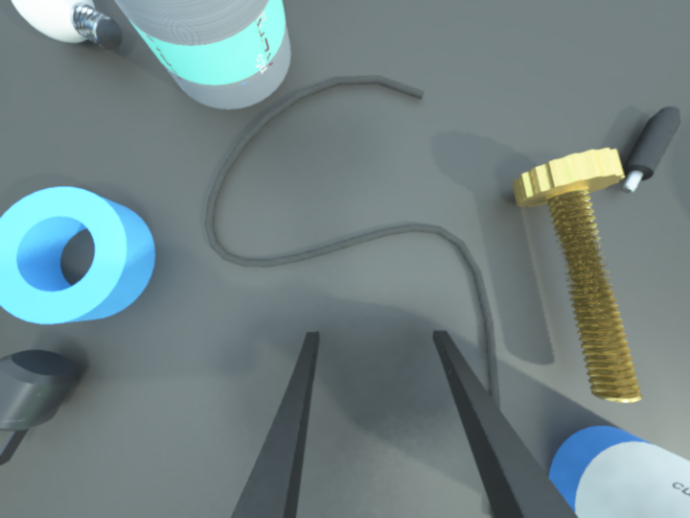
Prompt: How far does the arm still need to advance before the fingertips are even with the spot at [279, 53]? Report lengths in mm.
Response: About 65 mm

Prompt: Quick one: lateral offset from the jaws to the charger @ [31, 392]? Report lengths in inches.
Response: 5.3 in to the left

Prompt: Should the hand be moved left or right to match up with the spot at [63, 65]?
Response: Left

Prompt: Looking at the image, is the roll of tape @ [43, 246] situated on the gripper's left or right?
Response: Left

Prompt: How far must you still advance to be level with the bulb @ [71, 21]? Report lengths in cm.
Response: About 6.4 cm

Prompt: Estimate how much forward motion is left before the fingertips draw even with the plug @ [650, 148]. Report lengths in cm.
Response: About 5.1 cm

